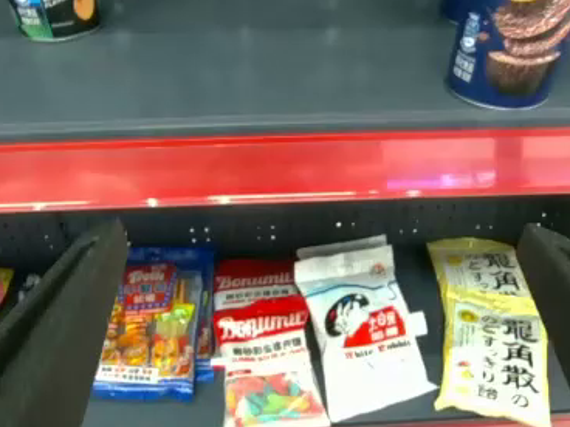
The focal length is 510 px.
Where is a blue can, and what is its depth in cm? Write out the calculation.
Pixel: (521, 11)
Edges: (457, 29), (566, 45)
Size in pixels = √((566 − 457)² + (45 − 29)²) = 110 px
Actual size ≈ 6.0 cm
Distance = focal length × actual size / size in pixels = 510 × 6.0 / 110 = 27.8 cm
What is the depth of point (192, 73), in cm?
33.7
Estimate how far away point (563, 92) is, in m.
0.314
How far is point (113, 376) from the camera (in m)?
0.605
